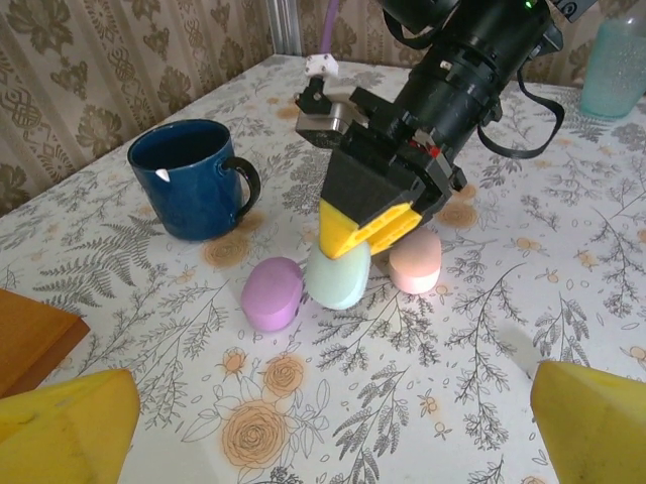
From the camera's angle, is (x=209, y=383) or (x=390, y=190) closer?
(x=390, y=190)

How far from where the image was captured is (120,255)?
0.371 m

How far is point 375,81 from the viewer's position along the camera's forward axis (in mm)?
629

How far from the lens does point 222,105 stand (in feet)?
1.994

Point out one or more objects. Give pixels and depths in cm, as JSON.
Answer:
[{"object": "lilac oval plastic case", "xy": [272, 292], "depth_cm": 28.9}, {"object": "dark blue ceramic mug", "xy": [191, 180], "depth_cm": 32.4}, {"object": "orange wooden block", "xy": [26, 343], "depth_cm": 28.3}, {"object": "floral tablecloth", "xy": [483, 333], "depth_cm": 28.1}, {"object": "pink oval plastic case", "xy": [416, 262], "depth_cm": 30.2}, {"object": "pale mint-green oval plastic case", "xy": [337, 279], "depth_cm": 26.5}]

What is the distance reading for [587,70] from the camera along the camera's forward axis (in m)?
0.481

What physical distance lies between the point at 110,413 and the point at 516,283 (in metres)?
0.300

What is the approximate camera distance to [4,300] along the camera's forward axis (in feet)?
1.033

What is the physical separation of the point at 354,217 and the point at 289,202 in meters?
0.184

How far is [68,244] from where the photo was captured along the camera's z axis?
0.389 meters

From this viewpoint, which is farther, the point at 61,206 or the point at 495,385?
the point at 61,206

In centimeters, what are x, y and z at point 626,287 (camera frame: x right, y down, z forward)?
(23.1, 3.5, 30.0)

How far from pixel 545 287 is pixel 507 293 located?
3.1cm

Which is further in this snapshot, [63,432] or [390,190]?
[390,190]

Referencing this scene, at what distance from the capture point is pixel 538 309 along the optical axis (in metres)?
0.292

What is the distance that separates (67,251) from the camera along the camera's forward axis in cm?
38.1

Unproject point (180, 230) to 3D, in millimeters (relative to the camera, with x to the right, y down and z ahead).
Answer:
(-136, -11, 364)

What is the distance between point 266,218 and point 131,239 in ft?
0.443
